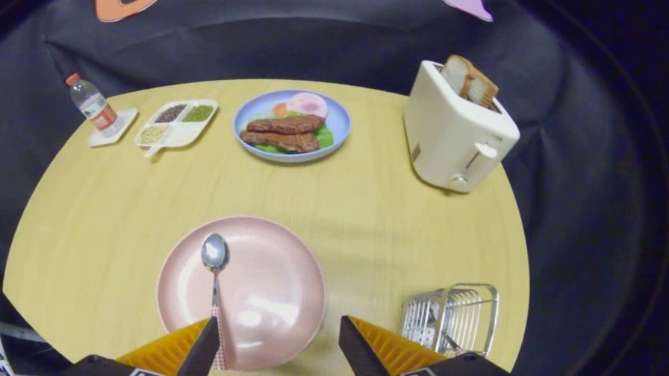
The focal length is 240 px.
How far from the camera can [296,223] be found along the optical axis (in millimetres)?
307

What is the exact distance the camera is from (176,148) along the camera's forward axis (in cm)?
36.1

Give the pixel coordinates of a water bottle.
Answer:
(93, 107)

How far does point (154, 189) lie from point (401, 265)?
0.389 metres

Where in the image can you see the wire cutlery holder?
(451, 316)

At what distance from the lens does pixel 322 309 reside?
0.730ft

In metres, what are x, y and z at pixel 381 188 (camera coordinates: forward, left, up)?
(0.369, -0.072, 0.001)

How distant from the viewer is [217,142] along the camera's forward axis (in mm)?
383

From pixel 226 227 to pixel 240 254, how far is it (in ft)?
0.139

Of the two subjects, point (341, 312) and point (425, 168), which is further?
point (425, 168)

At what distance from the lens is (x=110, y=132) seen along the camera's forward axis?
0.342 metres

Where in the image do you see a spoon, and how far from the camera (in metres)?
(213, 262), 0.241 metres

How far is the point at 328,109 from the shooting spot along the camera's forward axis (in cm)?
44.5

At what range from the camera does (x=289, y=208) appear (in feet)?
1.051

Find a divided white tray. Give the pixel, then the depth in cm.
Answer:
[176, 124], 38.0 cm

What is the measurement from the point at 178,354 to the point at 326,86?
60.4cm

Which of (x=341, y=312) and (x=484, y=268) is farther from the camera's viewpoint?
(x=484, y=268)

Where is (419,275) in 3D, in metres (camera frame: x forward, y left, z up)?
(0.289, -0.119, -0.127)

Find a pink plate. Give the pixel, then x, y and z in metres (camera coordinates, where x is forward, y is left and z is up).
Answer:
(278, 274), at (0.255, 0.062, -0.115)

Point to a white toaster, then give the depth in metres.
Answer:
[458, 133], 0.283 metres

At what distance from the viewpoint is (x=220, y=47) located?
0.497m

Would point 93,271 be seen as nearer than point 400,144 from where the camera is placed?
Yes

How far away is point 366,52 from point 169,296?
0.719m
